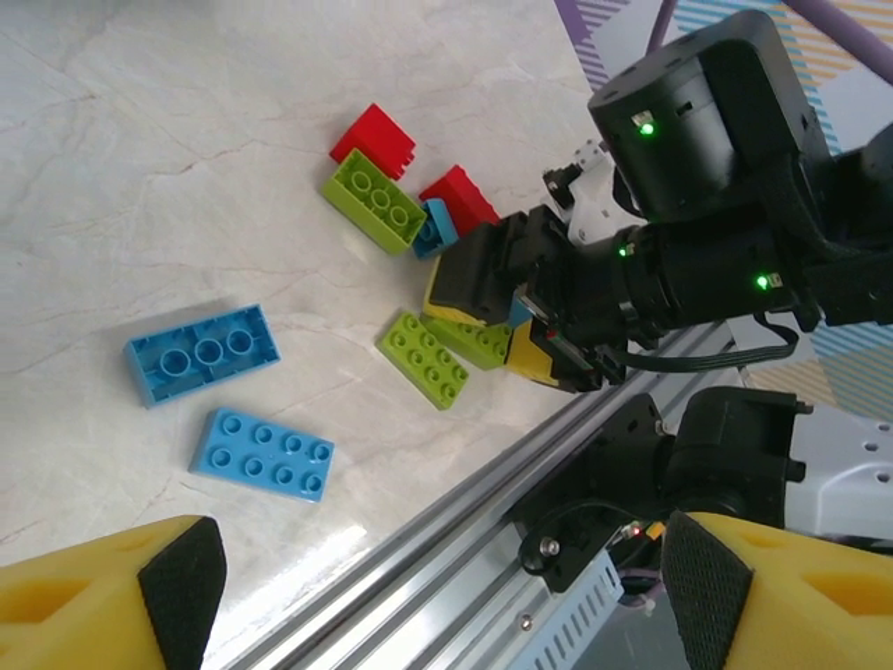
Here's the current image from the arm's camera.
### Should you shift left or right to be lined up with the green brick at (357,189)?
It's left for the green brick at (357,189).

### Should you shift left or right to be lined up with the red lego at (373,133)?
It's left for the red lego at (373,133).

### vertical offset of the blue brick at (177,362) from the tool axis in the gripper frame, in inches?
Move the gripper 2.0in down.

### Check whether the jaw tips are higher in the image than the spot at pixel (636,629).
Yes.

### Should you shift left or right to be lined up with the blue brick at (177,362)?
It's left for the blue brick at (177,362).

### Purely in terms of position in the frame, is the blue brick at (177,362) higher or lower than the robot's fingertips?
The blue brick at (177,362) is higher in the frame.

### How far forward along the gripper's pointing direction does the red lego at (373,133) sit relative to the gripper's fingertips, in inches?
About 11.7in.

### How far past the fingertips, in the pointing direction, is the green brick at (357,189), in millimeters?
Still 275mm.

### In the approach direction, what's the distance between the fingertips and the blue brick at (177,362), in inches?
I'd say 6.2in.

